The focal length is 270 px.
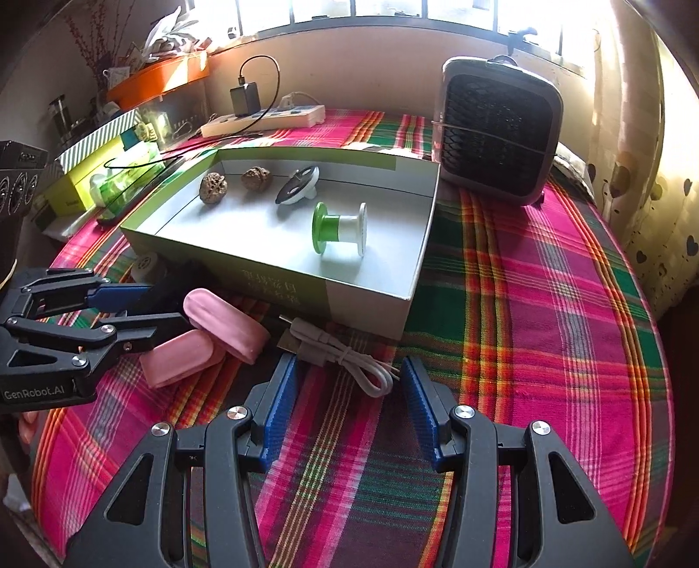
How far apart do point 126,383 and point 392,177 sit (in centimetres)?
25.6

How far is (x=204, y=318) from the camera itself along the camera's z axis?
0.117 metres

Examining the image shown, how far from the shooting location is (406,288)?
0.156 meters

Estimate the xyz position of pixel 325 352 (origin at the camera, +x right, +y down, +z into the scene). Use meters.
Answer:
(-0.010, 0.028, 0.126)

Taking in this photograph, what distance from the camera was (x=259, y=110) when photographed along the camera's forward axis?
41.7cm

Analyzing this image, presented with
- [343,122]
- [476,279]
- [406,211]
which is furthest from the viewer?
[343,122]

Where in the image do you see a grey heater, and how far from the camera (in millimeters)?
(496,131), 168 millimeters

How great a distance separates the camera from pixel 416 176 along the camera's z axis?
0.206 metres

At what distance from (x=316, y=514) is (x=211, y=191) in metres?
0.255

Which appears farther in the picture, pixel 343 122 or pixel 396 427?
pixel 343 122

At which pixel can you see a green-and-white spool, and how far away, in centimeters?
[338, 229], 15.8 centimeters

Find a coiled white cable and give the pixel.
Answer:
(344, 355)

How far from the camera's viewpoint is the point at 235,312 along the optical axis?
12.6 cm

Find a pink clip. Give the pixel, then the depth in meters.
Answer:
(206, 338), 0.115 meters

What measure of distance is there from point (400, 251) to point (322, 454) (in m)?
0.131

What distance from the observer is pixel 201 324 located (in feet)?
0.378

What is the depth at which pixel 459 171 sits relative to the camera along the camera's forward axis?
0.700 feet

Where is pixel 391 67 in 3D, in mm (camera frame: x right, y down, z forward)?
(85, -438, 382)

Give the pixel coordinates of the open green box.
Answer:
(371, 288)

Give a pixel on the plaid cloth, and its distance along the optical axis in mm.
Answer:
(536, 315), 140 mm

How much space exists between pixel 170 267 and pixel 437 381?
0.193 metres

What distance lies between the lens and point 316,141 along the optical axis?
1.057ft

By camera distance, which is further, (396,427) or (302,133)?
(302,133)
